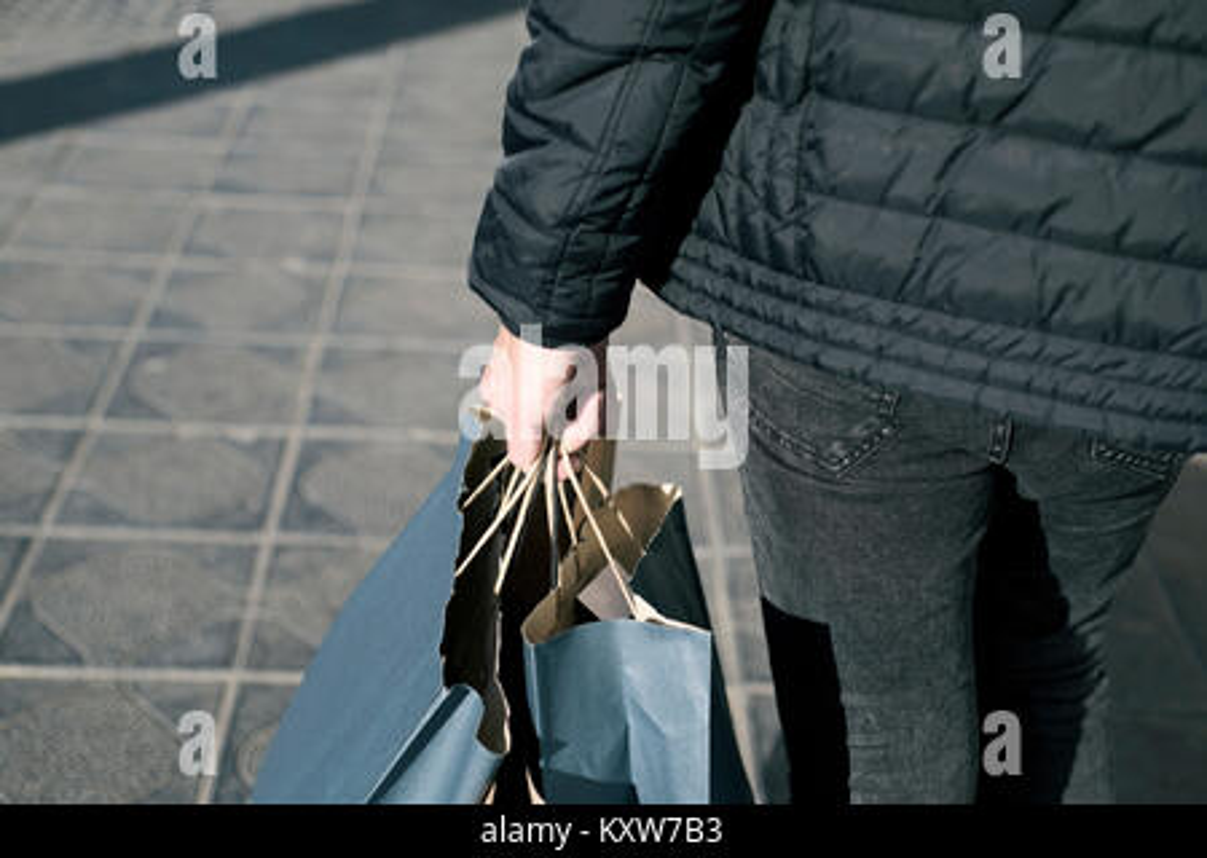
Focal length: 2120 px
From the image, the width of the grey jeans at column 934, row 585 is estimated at 0.43m.
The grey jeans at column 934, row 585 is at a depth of 1.58m.
